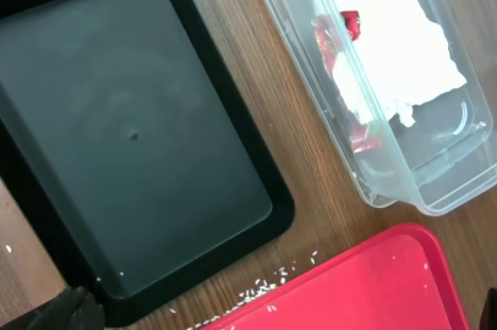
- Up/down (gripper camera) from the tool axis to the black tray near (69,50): up
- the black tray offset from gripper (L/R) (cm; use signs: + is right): -19
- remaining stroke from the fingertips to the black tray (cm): 27
